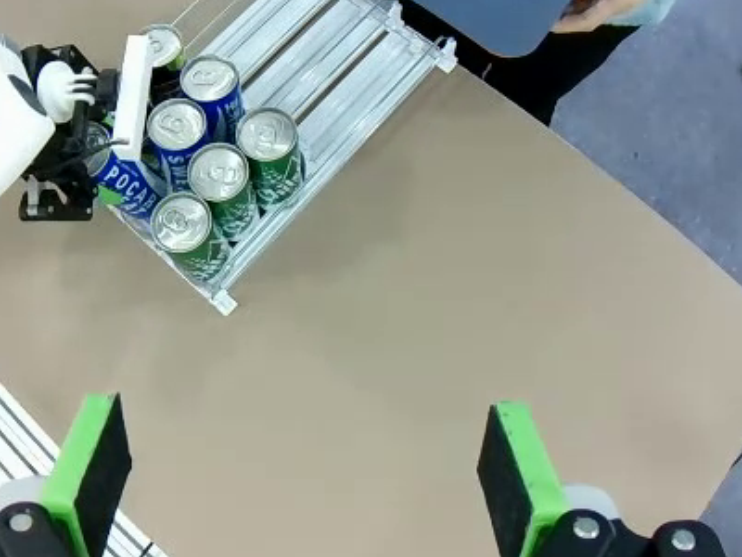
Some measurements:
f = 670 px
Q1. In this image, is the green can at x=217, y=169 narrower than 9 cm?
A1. yep

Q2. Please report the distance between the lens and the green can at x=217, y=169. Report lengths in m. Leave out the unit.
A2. 0.552

